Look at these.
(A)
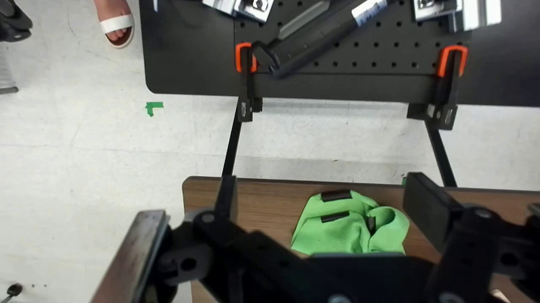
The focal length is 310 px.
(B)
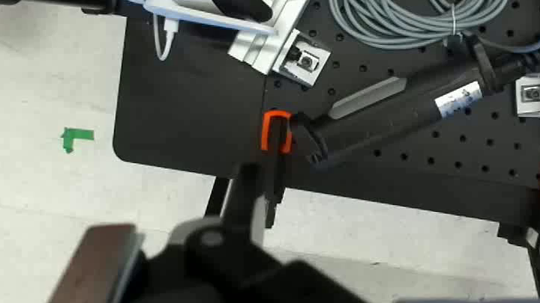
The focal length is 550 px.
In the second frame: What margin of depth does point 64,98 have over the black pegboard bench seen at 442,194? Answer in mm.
Relative to the camera, point 64,98 is deeper than the black pegboard bench seen at 442,194 by 815 mm.

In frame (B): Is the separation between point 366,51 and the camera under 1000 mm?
Yes

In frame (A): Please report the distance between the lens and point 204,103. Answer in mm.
Along the camera's viewing axis, point 204,103 is 1226 mm out.

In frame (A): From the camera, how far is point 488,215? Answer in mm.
Point 488,215 is at a depth of 114 mm.

